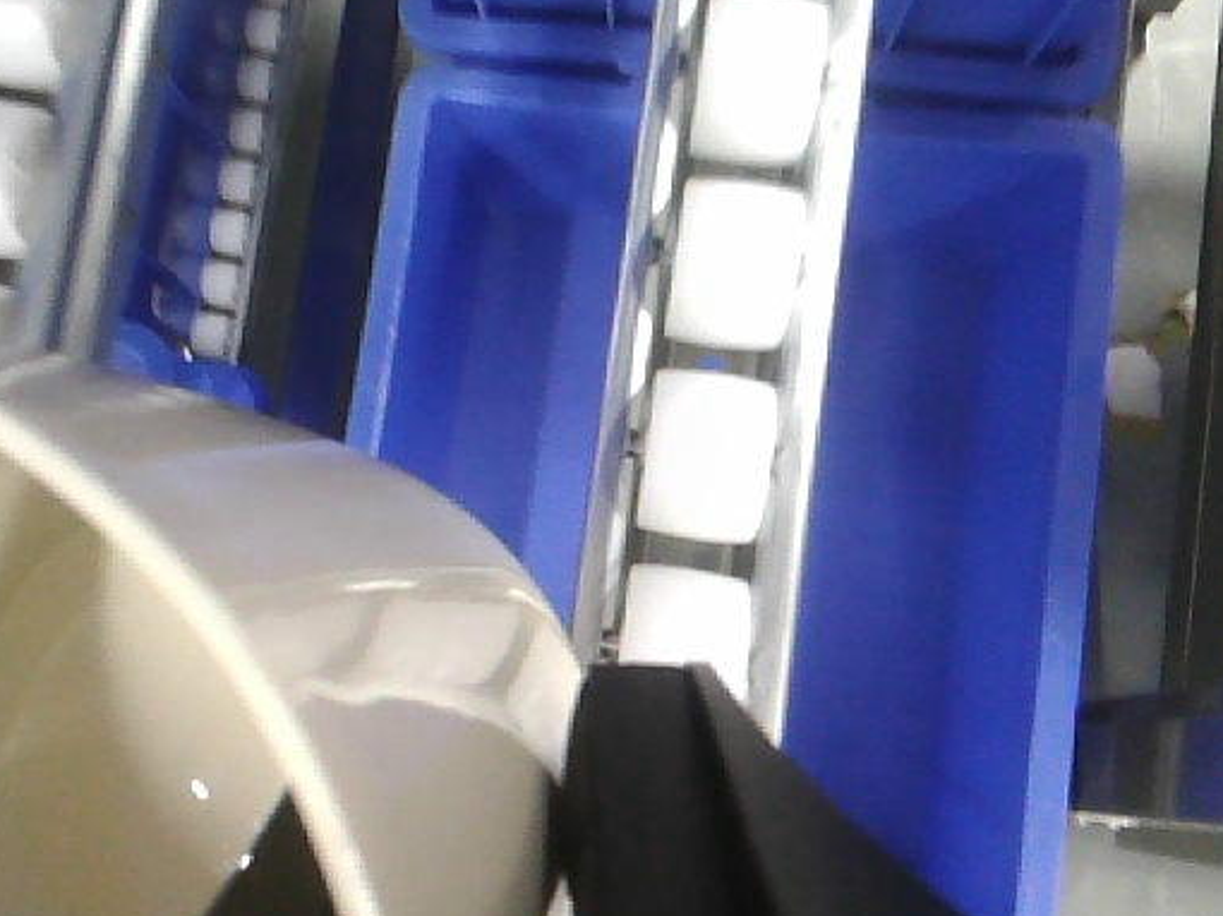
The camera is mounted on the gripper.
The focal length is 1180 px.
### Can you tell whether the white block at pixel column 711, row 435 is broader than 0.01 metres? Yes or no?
yes

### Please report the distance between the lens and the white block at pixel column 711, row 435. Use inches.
I'd estimate 8.9 inches.

